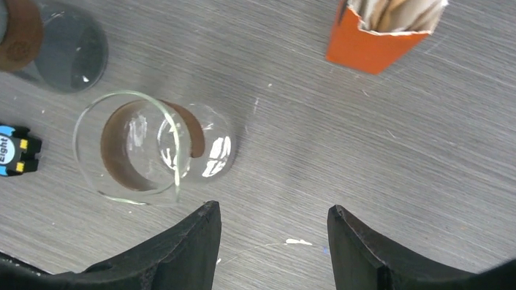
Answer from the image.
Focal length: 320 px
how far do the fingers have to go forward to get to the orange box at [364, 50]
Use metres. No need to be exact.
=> Approx. 0.14 m.
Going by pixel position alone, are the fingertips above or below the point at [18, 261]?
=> Above.
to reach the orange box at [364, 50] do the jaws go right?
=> yes
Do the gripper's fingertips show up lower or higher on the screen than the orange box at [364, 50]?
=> Lower.
